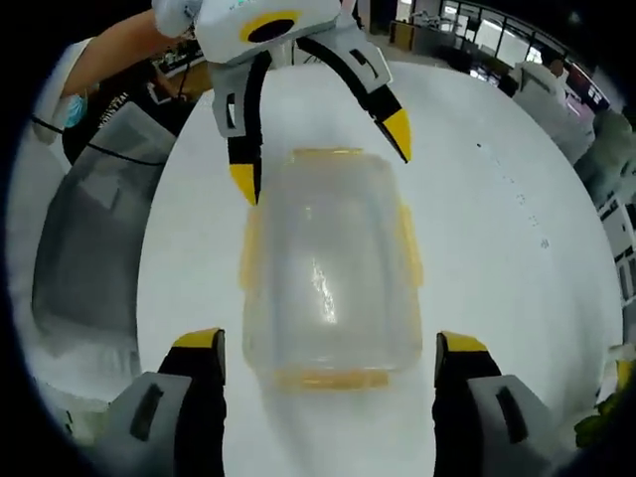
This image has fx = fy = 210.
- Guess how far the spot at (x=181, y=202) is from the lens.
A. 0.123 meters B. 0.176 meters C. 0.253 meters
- C
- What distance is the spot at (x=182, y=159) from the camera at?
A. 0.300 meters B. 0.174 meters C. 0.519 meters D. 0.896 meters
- A
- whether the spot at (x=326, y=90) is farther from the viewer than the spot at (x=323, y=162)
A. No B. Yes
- B
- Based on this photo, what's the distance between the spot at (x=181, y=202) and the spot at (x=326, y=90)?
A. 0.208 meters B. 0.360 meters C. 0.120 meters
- B
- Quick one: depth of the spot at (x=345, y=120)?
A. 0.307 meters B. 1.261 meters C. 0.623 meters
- A
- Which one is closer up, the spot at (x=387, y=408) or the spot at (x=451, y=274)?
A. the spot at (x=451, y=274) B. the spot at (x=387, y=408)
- B
